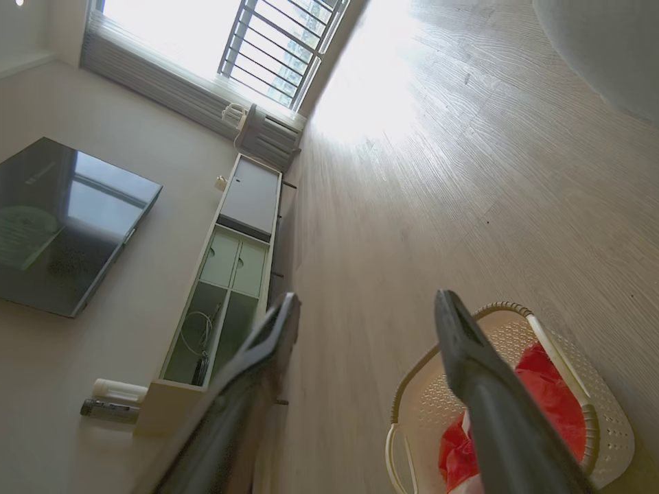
With the basket at pixel column 604, row 418 set to zero depth, the point at column 257, row 273 sits at 1.5 m.
The segment joining the low cabinet at pixel column 226, row 274 and the basket at pixel column 604, row 418 has a length of 1.6 m.
When the point at column 130, row 382 and the point at column 598, row 414 are compared by distance to the camera, the closer is the point at column 598, row 414.
Of the dark screen at pixel column 28, row 219 and the point at column 476, row 154, the camera is closer to the point at column 476, row 154.
The camera sees the low cabinet at pixel column 226, row 274 at a depth of 1.7 m.
In this image, the depth of the point at column 124, row 114 is roughly 3.2 m.
